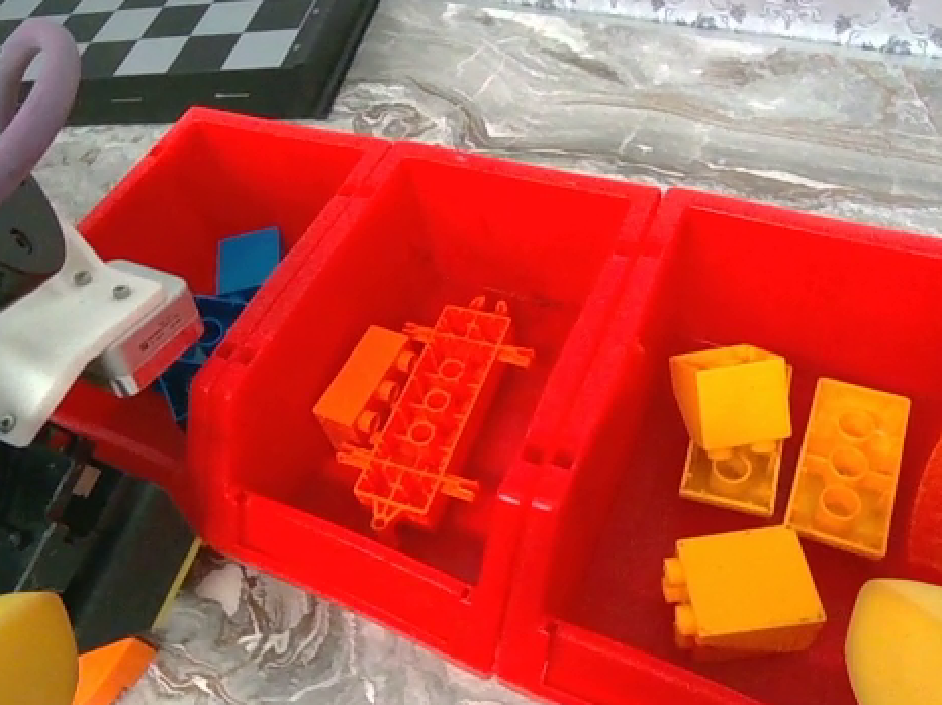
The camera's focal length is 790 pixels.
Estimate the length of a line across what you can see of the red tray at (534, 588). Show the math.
Actual size: about 18.1 cm
Opposite edges: (498, 673), (592, 179)
Size in the image = sqrt((592 - 498)^2 + (673 - 179)^2) = 503 px
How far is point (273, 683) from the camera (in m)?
0.291
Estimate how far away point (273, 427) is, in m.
0.301
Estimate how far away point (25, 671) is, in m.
0.085
